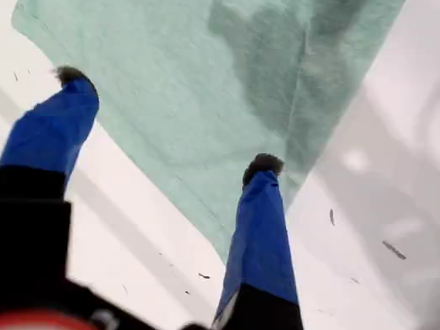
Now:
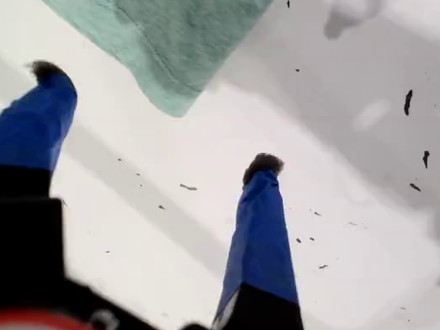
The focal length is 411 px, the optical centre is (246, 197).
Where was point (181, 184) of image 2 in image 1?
[199, 273]
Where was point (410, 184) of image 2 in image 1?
[349, 275]
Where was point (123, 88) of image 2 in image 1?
[165, 202]
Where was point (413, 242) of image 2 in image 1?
[362, 325]
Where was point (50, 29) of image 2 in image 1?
[128, 166]
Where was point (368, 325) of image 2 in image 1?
out of view
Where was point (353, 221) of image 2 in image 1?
[317, 305]
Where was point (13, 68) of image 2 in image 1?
[103, 188]
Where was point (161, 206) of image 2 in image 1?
[186, 292]
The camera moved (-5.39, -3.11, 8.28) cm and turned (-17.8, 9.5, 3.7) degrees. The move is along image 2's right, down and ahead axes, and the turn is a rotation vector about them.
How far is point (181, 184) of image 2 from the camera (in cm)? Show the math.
In image 1: (199, 273)
Lens distortion: small
Without the rotation = (199, 273) rotated by (17.8, -9.5, -3.7) degrees = (129, 150)
Shift in x = 129 - 181 = -52 px
Pixels from centre = 129 - 246 = -117 px
Depth = (focal length * move right - pixels from centre * move ahead) / shift = (411 * (-5.39) - (-117) * 8.28) / (-52) = (-2215.29 - (-968.76)) / (-52) = -1246.53 / (-52) = 24.0 cm
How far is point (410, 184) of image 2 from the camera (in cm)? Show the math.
In image 1: (349, 275)
Lens distortion: small
Without the rotation = (349, 275) rotated by (17.8, -9.5, -3.7) degrees = (278, 141)
Shift in x = 278 - 410 = -132 px
Pixels from centre = 278 - 246 = 32 px
Depth = (focal length * move right - pixels from centre * move ahead) / shift = (411 * (-5.39) - 32 * 8.28) / (-132) = (-2215.29 - 264.96) / (-132) = -2480.25 / (-132) = 18.8 cm
